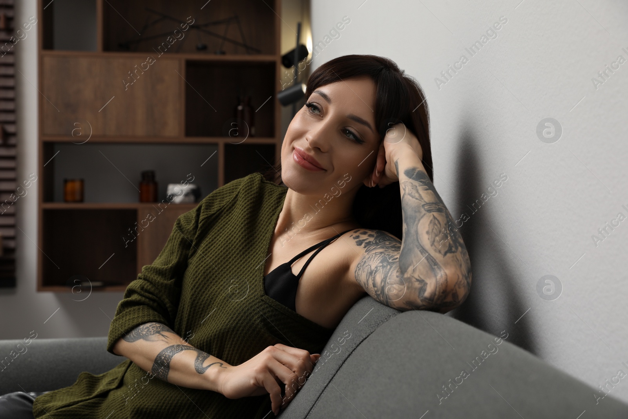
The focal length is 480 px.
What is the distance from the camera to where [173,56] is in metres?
2.86

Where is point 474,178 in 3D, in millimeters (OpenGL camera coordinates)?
(303, 59, -913)

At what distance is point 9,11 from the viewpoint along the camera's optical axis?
3018mm

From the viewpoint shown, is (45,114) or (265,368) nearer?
(265,368)

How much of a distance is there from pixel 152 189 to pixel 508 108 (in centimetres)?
254

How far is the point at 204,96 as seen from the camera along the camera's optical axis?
3.13 m

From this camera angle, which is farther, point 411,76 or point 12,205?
point 12,205

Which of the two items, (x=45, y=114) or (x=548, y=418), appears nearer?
(x=548, y=418)

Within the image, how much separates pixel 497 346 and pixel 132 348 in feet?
2.62

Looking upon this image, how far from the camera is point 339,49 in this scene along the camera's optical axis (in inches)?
86.6

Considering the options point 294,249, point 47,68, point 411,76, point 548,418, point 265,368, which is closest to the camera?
point 548,418

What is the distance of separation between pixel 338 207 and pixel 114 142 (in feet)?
7.26

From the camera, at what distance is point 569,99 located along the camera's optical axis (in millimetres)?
572

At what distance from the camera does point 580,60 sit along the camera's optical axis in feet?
1.80

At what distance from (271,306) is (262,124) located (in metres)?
2.42

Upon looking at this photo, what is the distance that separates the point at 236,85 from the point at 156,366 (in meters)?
2.47

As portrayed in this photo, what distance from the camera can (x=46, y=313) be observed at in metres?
3.12

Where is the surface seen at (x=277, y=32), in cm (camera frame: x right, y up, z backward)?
(-22, 107, -292)

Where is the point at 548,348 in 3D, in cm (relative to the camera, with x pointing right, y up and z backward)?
(31, -18, -64)

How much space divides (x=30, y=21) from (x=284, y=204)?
2839mm

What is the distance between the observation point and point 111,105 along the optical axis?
2.82 metres

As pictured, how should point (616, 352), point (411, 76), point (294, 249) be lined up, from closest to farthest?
point (616, 352) → point (294, 249) → point (411, 76)

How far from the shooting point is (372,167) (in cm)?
102
